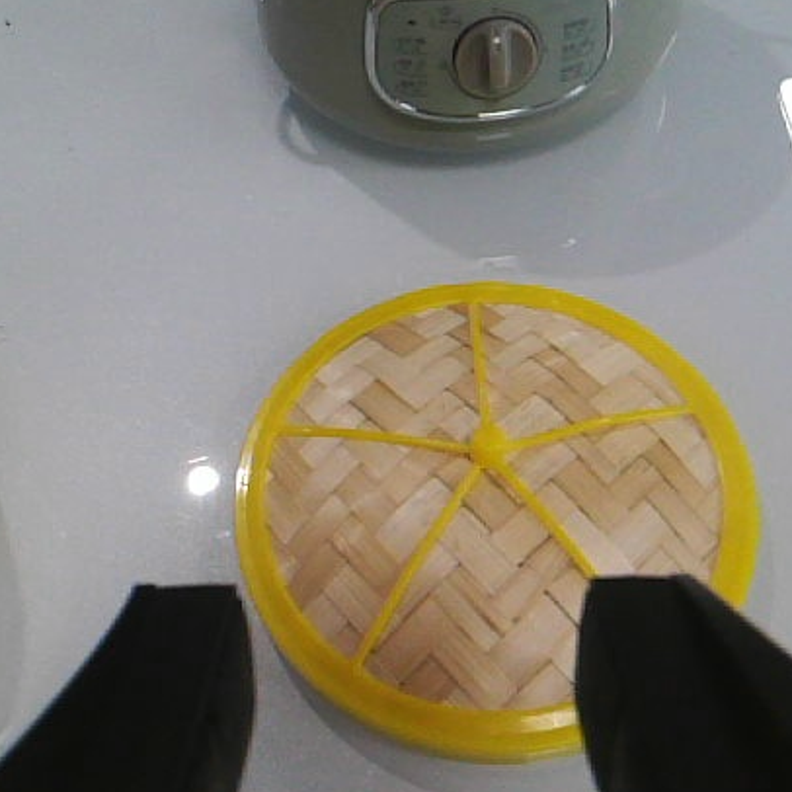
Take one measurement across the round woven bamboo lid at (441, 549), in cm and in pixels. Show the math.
Real size: about 21.9 cm
Endpoints: (302, 674), (669, 347)
Size in the image = sqrt((669 - 302)^2 + (674 - 347)^2) = 492 px
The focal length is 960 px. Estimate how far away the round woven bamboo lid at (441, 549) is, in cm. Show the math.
Distance from the camera = focal length * real size / size in the image = 960 * 21.9 / 492 = 42.7 cm
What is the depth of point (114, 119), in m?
0.589
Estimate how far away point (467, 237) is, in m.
0.517
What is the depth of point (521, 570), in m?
0.372
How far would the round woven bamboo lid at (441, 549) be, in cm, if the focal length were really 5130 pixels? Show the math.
Distance from the camera = focal length * real size / size in the image = 5130 * 21.9 / 492 = 228.3 cm
